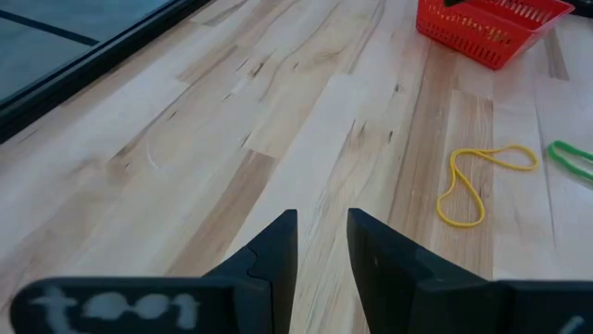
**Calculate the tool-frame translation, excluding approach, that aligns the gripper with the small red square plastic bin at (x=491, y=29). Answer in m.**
0.209m right, 0.091m up.

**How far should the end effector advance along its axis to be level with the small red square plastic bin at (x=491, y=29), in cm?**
27.8cm.

